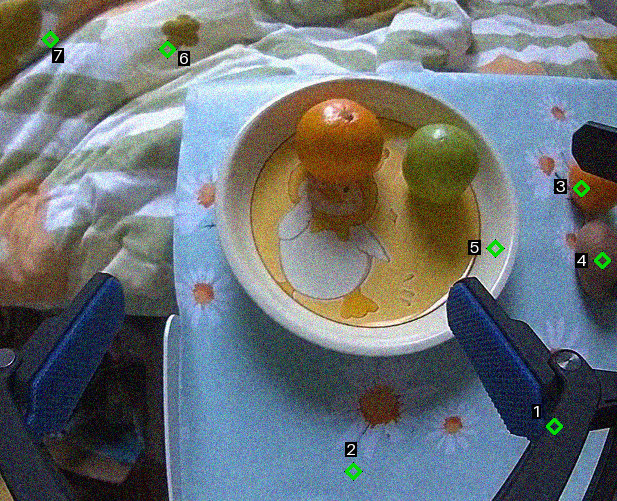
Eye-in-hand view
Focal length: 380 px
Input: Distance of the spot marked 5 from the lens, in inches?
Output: 9.2
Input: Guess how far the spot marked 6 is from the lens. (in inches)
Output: 21.0
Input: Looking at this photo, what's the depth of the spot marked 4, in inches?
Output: 8.8
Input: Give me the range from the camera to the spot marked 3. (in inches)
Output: 9.9
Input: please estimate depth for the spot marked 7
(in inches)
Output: 19.8
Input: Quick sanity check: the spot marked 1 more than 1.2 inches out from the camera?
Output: Yes
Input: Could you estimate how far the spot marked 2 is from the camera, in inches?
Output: 8.1
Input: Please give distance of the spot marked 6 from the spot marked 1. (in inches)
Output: 25.9
